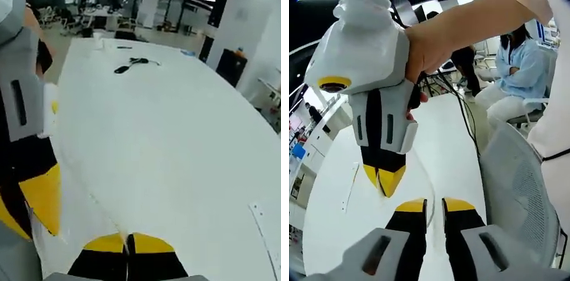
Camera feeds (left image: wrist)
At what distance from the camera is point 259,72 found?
7.457 feet

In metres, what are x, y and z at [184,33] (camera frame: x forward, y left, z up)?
(5.318, -1.600, 3.800)

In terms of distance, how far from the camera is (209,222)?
0.392 m

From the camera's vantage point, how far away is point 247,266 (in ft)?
1.014

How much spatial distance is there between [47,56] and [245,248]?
550 mm

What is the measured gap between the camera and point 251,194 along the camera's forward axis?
0.487 metres

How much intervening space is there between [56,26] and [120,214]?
5.914m

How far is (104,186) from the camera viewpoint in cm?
40.7

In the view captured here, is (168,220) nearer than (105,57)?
Yes

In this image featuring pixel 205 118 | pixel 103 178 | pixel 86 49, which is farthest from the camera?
pixel 86 49

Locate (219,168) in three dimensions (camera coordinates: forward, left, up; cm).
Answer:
(53.5, -25.9, -9.1)

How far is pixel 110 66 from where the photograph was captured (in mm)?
921

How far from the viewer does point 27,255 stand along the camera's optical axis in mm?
241

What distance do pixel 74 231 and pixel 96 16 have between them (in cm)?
559.3

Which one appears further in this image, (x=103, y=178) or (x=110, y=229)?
(x=103, y=178)

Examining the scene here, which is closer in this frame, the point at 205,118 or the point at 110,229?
the point at 110,229

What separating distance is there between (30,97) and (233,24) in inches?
139.49

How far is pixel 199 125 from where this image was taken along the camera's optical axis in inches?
26.90

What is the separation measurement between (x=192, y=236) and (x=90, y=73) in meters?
0.818

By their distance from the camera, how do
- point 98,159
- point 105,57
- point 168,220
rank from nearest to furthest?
point 168,220
point 98,159
point 105,57

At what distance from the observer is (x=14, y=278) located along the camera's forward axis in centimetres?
17.8

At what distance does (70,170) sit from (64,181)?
35mm

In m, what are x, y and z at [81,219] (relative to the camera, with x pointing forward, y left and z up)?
(0.335, 0.125, -0.168)
